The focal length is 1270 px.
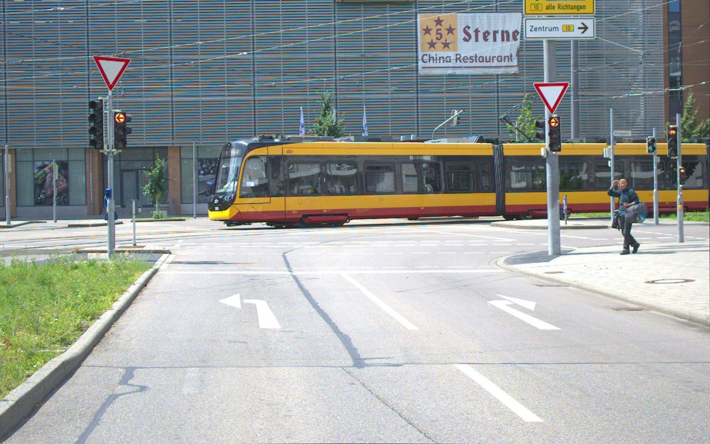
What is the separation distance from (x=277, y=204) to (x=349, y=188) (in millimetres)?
3331

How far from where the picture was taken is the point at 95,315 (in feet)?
47.2

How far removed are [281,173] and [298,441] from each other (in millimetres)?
40900

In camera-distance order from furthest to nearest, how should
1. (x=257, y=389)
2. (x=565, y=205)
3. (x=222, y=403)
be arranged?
1. (x=565, y=205)
2. (x=257, y=389)
3. (x=222, y=403)

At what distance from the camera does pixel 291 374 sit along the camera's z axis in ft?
35.7

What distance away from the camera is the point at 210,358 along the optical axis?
11.8m

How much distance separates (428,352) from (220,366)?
7.28ft

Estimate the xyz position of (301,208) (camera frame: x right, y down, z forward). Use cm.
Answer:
(-195, -33, 4845)

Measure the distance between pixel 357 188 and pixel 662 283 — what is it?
99.1 feet

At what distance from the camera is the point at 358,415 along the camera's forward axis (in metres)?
8.87

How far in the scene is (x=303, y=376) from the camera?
35.3 ft

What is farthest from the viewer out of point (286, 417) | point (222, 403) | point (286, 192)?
point (286, 192)

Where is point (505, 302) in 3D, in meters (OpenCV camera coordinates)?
(2.17, 1.20, 18.00)

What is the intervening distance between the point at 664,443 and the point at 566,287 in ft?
42.5

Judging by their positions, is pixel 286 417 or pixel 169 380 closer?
pixel 286 417

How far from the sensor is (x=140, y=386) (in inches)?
397

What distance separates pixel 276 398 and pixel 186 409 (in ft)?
2.44

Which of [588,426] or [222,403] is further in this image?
[222,403]

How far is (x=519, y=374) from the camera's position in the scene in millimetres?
10906

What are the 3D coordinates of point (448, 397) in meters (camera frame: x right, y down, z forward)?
(0.72, 1.35, 9.57)

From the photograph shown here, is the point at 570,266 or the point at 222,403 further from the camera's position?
the point at 570,266

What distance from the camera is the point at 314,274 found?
23704 mm

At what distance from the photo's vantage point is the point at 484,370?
36.6ft
